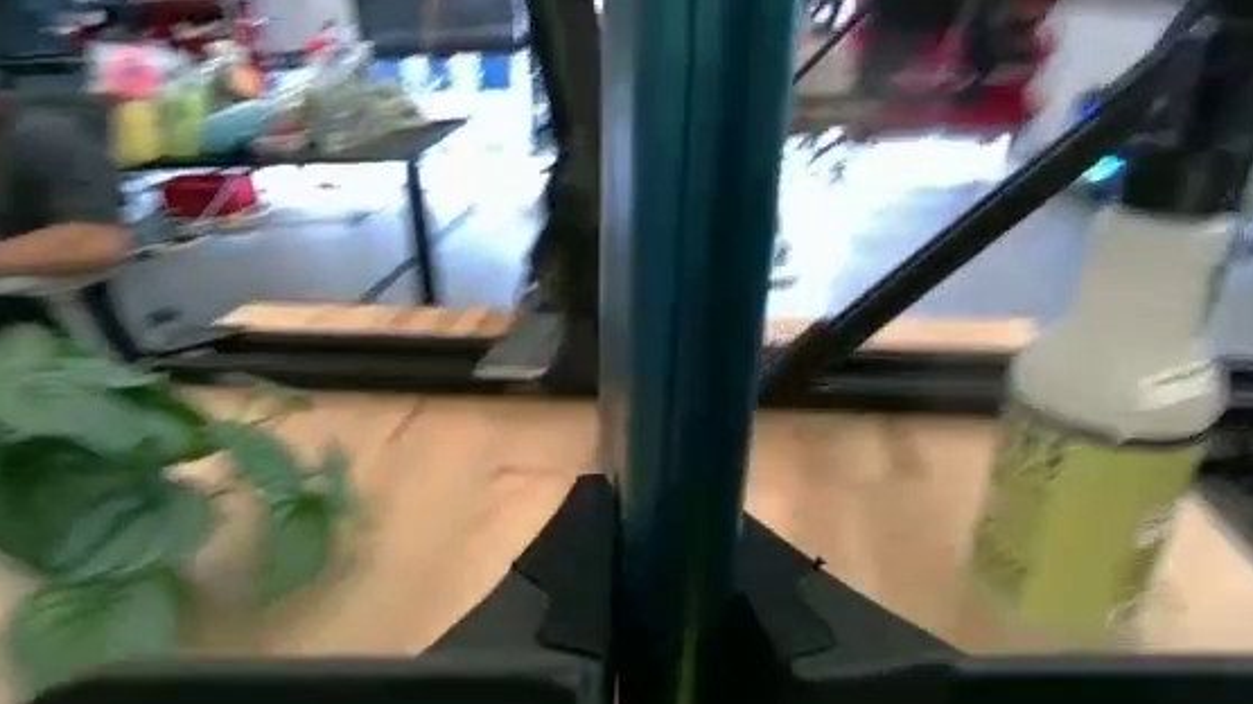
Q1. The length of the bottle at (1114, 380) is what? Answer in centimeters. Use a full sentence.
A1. The overall length of the bottle at (1114, 380) works out to 17.8 cm.

